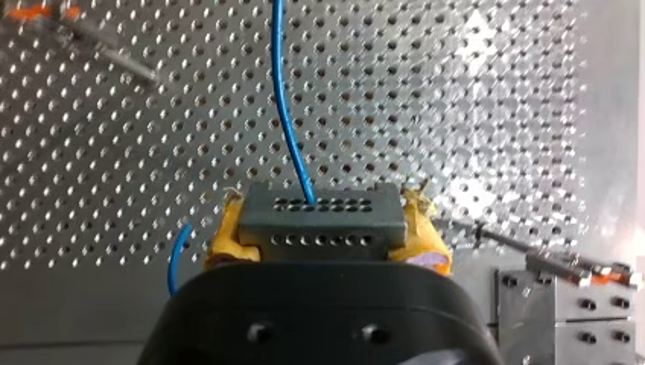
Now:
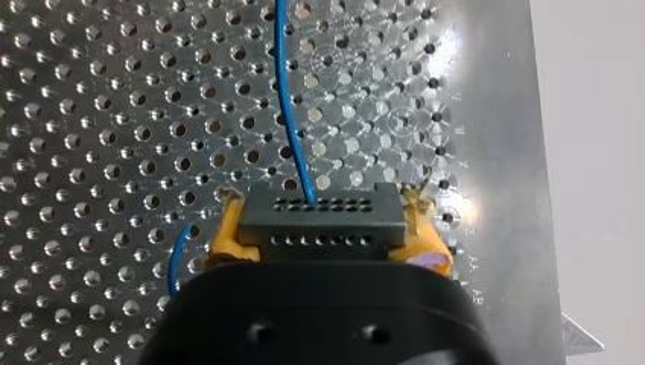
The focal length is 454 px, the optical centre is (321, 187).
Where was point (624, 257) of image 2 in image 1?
out of view
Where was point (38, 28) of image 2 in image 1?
out of view
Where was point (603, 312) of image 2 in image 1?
out of view
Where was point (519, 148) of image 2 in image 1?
[621, 106]
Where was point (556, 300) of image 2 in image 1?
[634, 213]
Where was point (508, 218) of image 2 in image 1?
[609, 154]
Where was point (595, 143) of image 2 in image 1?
out of view
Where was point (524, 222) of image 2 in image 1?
[618, 158]
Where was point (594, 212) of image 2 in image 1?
out of view
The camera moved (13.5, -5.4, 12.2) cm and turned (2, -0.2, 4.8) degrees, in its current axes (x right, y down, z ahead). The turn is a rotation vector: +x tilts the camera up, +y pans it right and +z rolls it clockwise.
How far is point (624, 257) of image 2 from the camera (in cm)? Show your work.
In image 1: out of view, so can't triangulate
Estimated depth ≈ 28.5 cm
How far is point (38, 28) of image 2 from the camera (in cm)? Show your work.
In image 1: out of view, so can't triangulate
Estimated depth ≈ 26.1 cm
